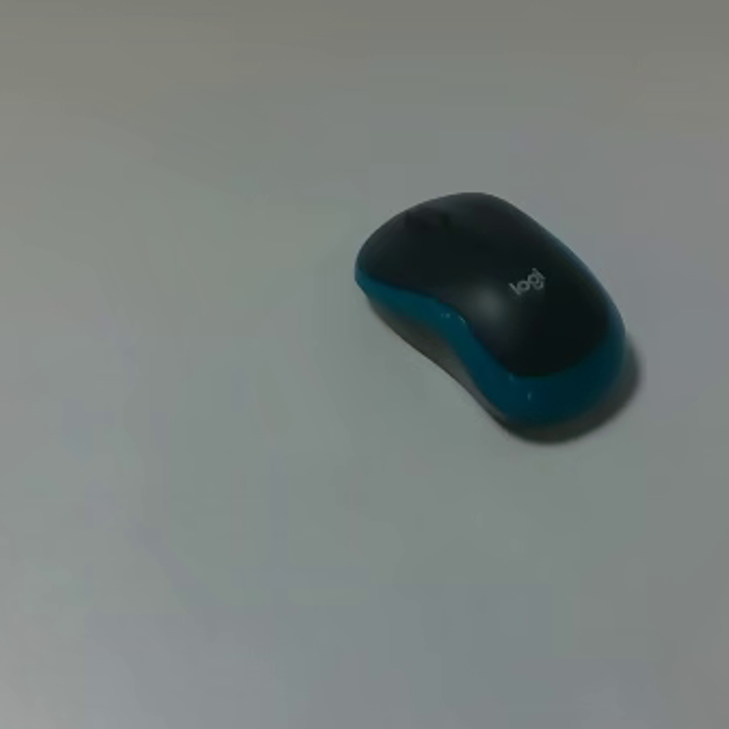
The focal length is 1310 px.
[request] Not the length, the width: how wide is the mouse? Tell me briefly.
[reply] 5.2 cm
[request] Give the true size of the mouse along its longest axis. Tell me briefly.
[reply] 8.9 cm.
